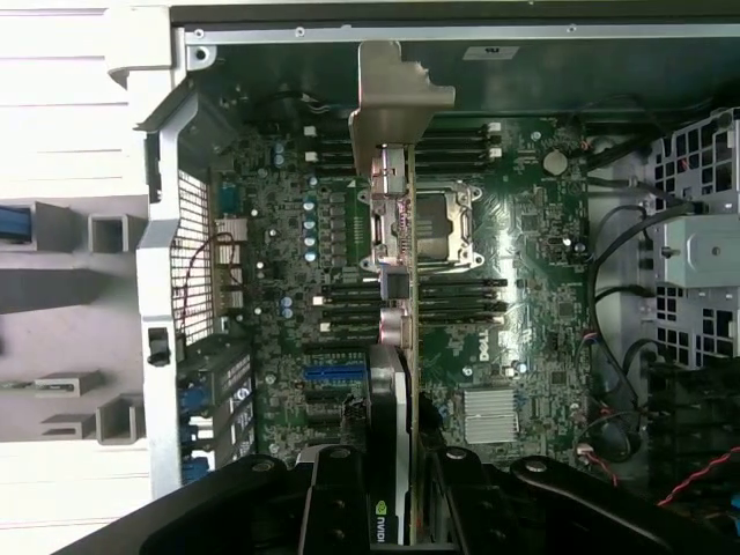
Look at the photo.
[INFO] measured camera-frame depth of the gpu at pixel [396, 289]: 146 mm
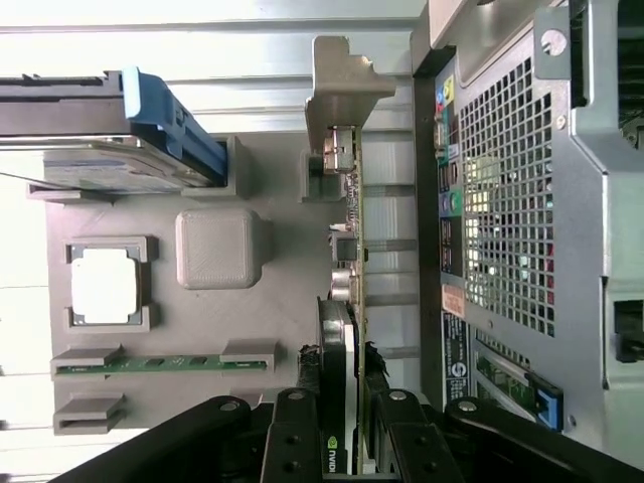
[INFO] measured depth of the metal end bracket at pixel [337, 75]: 111 mm
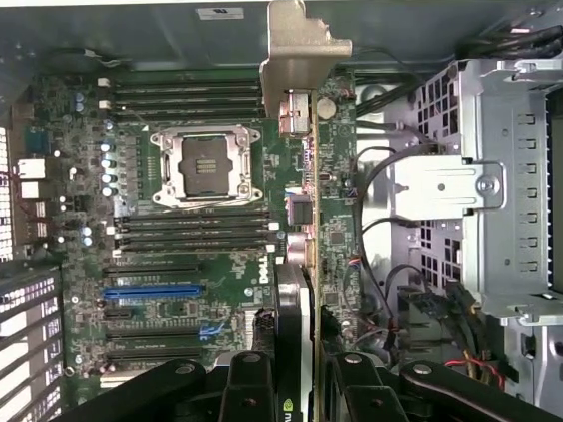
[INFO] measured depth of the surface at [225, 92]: 370 mm
